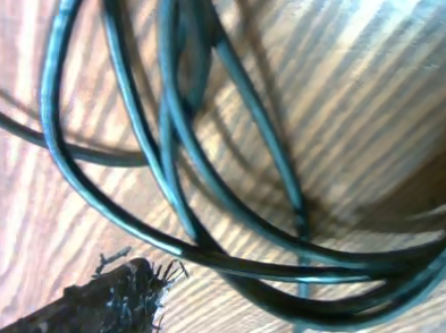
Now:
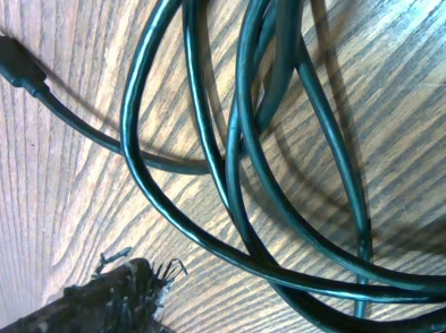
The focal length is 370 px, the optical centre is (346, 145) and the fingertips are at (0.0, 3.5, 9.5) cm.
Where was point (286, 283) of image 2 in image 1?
[233, 271]
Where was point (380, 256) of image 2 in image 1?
[319, 234]
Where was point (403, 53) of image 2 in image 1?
[309, 21]
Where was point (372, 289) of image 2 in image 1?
[316, 270]
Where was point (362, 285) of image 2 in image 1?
[306, 268]
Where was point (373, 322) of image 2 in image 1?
[321, 302]
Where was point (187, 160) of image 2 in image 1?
[119, 150]
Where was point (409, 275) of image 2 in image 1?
[349, 254]
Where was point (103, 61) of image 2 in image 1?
[16, 51]
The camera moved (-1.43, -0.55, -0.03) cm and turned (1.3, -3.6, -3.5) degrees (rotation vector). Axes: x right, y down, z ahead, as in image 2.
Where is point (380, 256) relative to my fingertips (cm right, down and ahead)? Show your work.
Match in image 1: (319, 234)
Lens distortion: small
With the camera's turn undone = (319, 234) rotated by (-1.3, 3.6, 3.5) degrees = (337, 242)
Disparity in x = 337 − 380 = -43 px
Pixels from centre = 337 − 346 = -9 px
Depth = (focal length × move right − pixels from centre × move ahead) / disparity = (370 × (-1.43) − (-9) × (-0.03)) / (-43) = (-529.1 − 0.27) / (-43) = -529.37 / (-43) = 12.3 cm
Right of the camera = (x − centre x) × depth / focal length = (380 − 346) × 12.3 / 370 = 1.1 cm
Down from the camera = (y − centre y) × depth / focal length = (256 − 145) × 12.3 / 370 = 3.7 cm
Offset = (right, down, depth) − fingertips = (1.1, 3.7, 12.3) − (0.0, 3.5, 9.5) = (1.1, 0.2, 2.8) cm
Is that point where the fingertips would close? no
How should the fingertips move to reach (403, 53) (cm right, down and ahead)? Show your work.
Match in image 1: (309, 21)
Lens distortion: small
With the camera's turn undone = (309, 21) rotated by (-1.3, 3.6, 3.5) degrees = (340, 29)
Disparity in x = 340 − 403 = -63 px
Pixels from centre = 340 − 346 = -6 px
Depth = (focal length × move right − pixels from centre × move ahead) / disparity = (370 × (-1.43) − (-6) × (-0.03)) / (-63) = (-529.1 − 0.18) / (-63) = -529.28 / (-63) = 8.4 cm
Right of the camera = (x − centre x) × depth / focal length = (403 − 346) × 8.4 / 370 = 1.3 cm
Down from the camera = (y − centre y) × depth / focal length = (53 − 145) × 8.4 / 370 = -2.1 cm
Offset = (right, down, depth) − fingertips = (1.3, -2.1, 8.4) − (0.0, 3.5, 9.5) = (1.3, -5.6, -1.1) cm
Is that point where the fingertips would close? no
